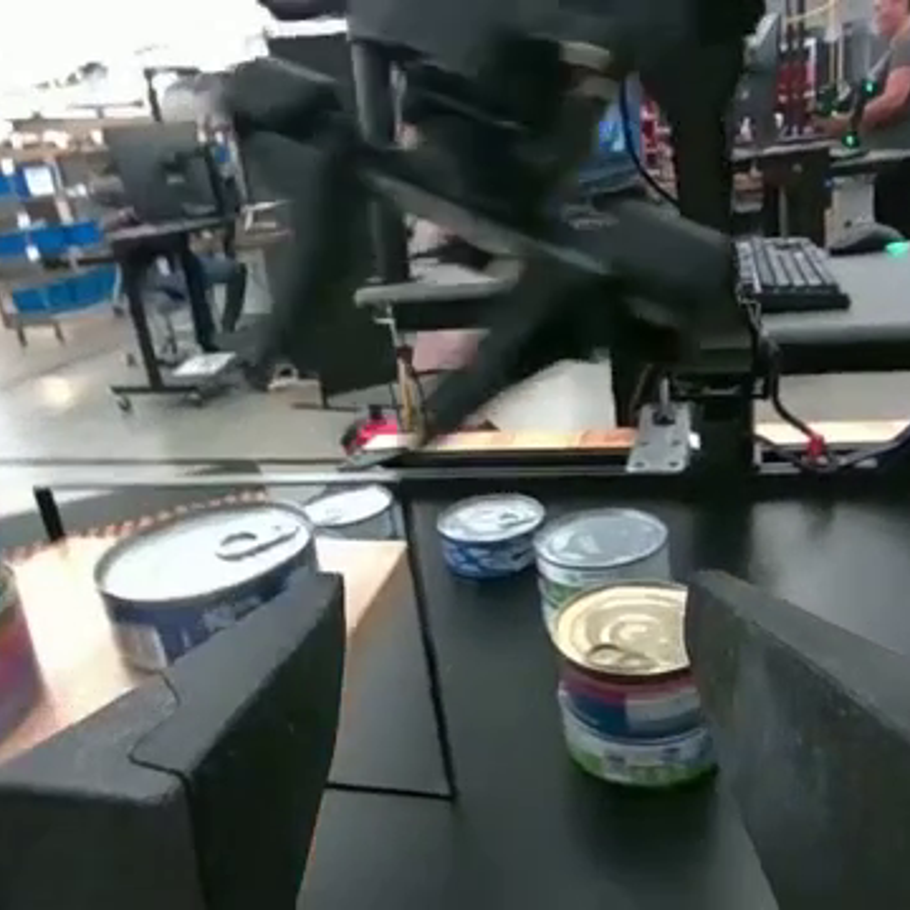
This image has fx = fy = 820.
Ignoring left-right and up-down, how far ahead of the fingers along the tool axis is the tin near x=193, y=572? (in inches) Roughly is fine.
7 inches
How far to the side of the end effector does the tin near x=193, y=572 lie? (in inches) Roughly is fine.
Left 4 inches
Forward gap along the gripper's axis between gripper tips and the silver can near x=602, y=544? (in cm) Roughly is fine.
38 centimetres
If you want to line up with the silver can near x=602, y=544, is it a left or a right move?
Right
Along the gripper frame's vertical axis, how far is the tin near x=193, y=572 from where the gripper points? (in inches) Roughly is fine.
Down 3 inches
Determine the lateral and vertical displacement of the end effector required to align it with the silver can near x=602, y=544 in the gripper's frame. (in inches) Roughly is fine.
Right 4 inches, down 7 inches
